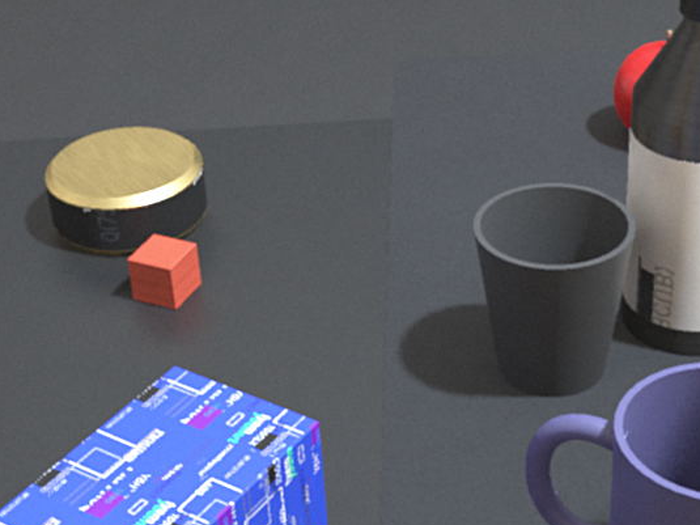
How far off is point [669, 190] from whoever took this picture in meters?
0.717

Point [305, 432] is less than 0.4 meters from camera, true?
no

Identify whichever of the can near [126, 189] and point [169, 77] lies farther from the camera.
point [169, 77]

Depth-wise, the cube near [164, 271] or point [291, 482]: which comes first?
point [291, 482]

What's the camera's distance to point [403, 56] in meters?
2.531

Can you tell how far point [302, 94] is from the camera in meters?
2.441

I want to know how far point [114, 464] is from the camera. [meters]
0.601

